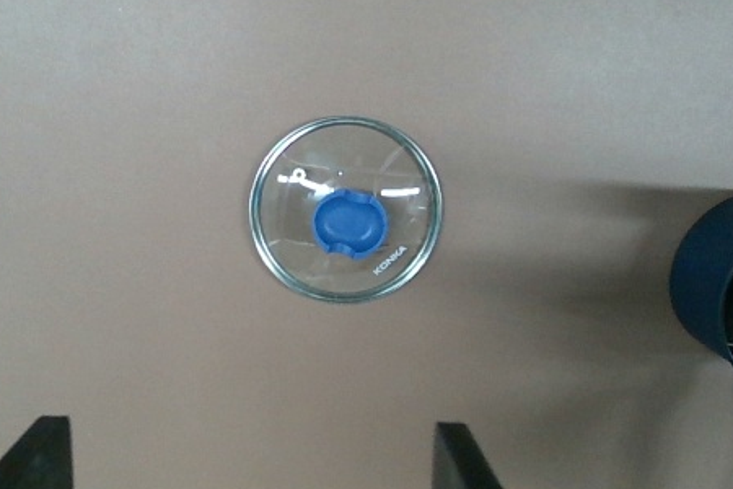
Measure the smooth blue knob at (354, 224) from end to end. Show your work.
True size ≈ 6.2 cm
Opposite edges: (313, 213), (386, 233)
Apparent size = √((386 - 313)² + (233 - 213)²) = 76 px
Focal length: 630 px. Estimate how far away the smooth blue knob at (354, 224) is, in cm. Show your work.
Depth = focal length · true size / apparent size = 630 · 6.2 / 76 = 51.4 cm
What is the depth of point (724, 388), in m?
0.611
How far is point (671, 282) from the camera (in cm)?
58.4
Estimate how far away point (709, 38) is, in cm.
54.1
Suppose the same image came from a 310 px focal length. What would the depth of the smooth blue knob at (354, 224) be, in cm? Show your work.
Depth = focal length · true size / apparent size = 310 · 6.2 / 76 = 25.3 cm
